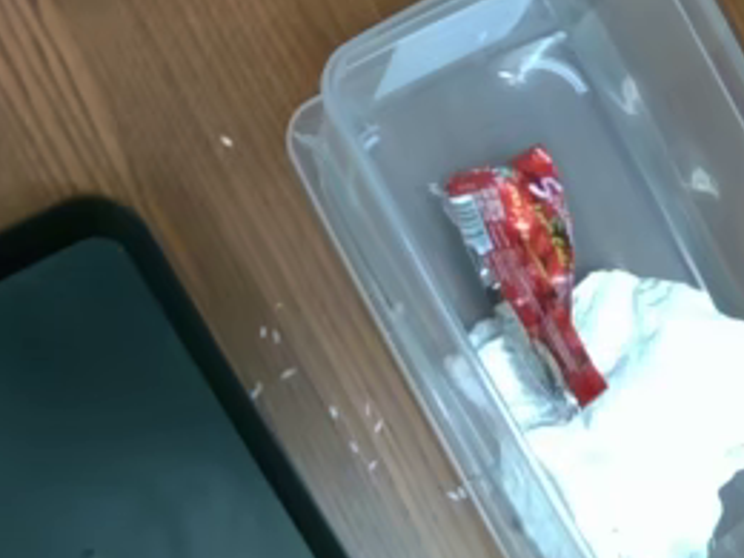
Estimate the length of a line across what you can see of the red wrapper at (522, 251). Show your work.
Real size ~ 12.0 cm
Endpoints: (494, 167), (569, 392)
Apparent size = sqrt((569 - 494)**2 + (392 - 167)**2) = 237 px
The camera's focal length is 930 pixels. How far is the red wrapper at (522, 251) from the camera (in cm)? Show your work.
Distance = focal length * real size / apparent size = 930 * 12.0 / 237 = 47.1 cm
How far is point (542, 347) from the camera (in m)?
0.448
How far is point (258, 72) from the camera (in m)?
0.456
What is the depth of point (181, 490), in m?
0.425
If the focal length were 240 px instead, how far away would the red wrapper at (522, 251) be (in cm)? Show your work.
Distance = focal length * real size / apparent size = 240 * 12.0 / 237 = 12.2 cm
